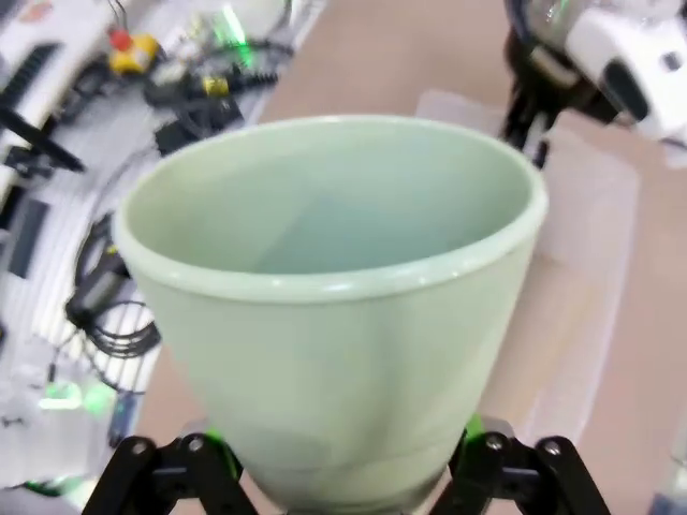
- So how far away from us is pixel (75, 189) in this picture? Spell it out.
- Fifty-eight centimetres
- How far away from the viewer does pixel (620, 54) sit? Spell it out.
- Twelve centimetres
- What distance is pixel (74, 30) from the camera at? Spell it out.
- Sixty centimetres
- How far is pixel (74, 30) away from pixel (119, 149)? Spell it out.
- Forty centimetres
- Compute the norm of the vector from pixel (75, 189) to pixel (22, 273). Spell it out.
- Nineteen centimetres
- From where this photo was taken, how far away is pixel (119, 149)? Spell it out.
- Fifty-eight centimetres
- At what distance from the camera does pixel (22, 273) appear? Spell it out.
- Fifty-four centimetres
